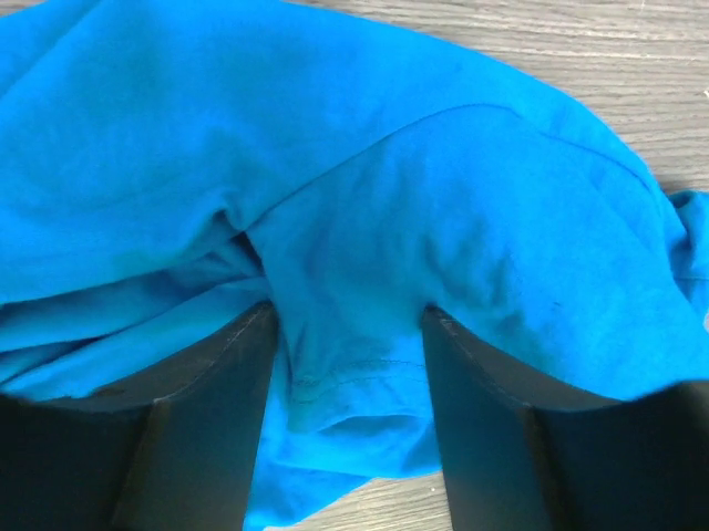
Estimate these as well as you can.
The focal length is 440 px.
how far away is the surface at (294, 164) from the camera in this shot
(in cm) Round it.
Depth: 12 centimetres.
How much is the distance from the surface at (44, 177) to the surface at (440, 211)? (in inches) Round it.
I get 4 inches.
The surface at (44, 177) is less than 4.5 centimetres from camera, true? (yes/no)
No.
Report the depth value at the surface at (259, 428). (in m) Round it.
About 0.13 metres.
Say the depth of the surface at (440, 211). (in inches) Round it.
Approximately 5 inches.
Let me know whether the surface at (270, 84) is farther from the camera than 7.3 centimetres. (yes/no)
Yes.
